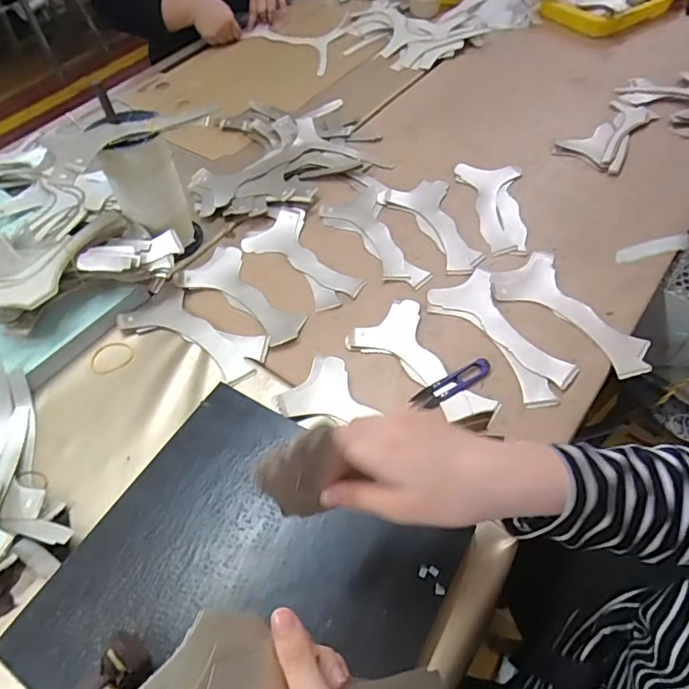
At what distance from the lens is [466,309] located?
2.012 ft

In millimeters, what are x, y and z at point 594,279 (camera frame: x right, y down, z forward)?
(304, -79, 616)

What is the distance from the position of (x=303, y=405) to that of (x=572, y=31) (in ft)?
3.29

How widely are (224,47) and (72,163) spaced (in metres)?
0.68

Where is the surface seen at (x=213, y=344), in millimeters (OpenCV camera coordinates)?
(-156, 0, 604)

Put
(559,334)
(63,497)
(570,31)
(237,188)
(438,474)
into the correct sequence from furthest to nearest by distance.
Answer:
(570,31) > (237,188) > (559,334) > (63,497) > (438,474)

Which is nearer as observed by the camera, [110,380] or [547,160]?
[110,380]

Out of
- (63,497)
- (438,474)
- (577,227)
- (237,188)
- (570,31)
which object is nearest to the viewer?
(438,474)

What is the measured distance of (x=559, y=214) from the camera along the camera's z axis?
0.69 metres

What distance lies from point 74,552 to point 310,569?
21.6cm

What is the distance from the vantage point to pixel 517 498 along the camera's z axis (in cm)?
31.4

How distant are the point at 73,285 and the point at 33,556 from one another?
1.003ft

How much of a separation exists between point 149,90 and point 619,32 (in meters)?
0.92

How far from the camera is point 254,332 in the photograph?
0.62 meters

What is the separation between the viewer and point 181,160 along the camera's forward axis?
0.84 m

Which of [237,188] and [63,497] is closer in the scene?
[63,497]

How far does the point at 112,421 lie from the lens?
56.1 centimetres

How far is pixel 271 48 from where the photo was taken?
1068mm

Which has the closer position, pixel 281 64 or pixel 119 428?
pixel 119 428

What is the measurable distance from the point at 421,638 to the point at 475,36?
3.407ft

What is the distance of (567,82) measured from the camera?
900 mm

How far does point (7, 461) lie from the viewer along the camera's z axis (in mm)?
526

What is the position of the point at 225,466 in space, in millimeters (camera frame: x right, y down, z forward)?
(-117, 119, 497)
